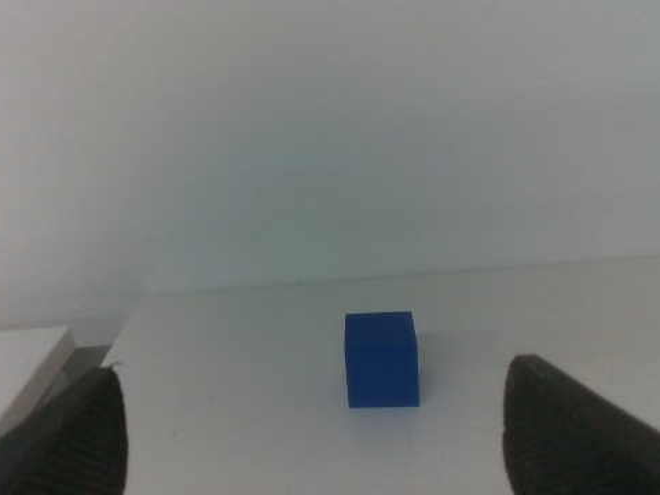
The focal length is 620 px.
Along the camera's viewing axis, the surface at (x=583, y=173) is 61.0 centimetres out.
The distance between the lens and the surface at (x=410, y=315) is 46.9 centimetres.
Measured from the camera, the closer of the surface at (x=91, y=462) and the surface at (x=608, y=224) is the surface at (x=91, y=462).
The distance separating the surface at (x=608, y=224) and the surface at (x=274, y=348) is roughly 35.1 centimetres.
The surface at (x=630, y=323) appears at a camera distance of 53.3 centimetres.
